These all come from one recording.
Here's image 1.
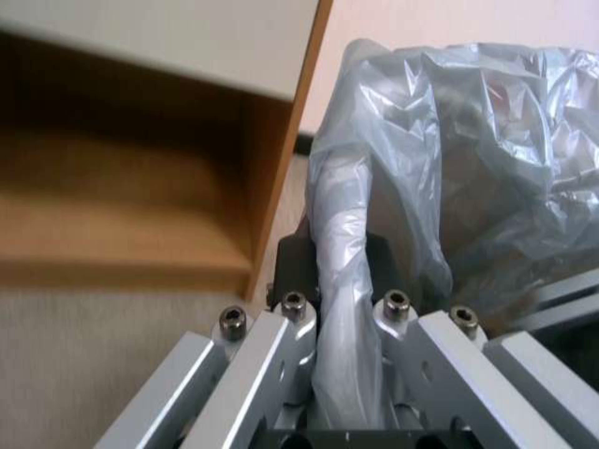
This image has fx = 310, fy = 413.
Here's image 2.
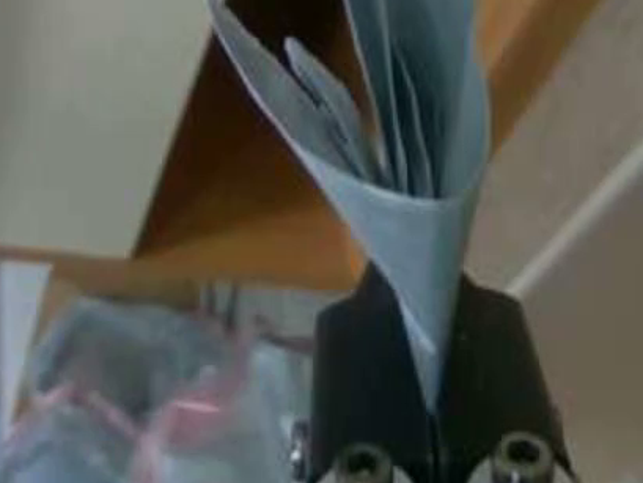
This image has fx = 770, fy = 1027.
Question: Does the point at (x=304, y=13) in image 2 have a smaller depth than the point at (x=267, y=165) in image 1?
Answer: no

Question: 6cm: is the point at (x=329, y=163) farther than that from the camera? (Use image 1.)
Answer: yes

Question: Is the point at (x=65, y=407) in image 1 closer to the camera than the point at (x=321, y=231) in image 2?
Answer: yes

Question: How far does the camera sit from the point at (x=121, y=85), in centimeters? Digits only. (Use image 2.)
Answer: 49.0

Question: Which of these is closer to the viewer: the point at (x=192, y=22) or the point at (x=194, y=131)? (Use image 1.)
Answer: point at (x=192, y=22)

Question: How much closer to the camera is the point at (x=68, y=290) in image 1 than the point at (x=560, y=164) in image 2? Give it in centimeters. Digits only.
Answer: 18.8

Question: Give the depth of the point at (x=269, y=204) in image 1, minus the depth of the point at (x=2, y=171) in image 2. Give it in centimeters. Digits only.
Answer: -10.7

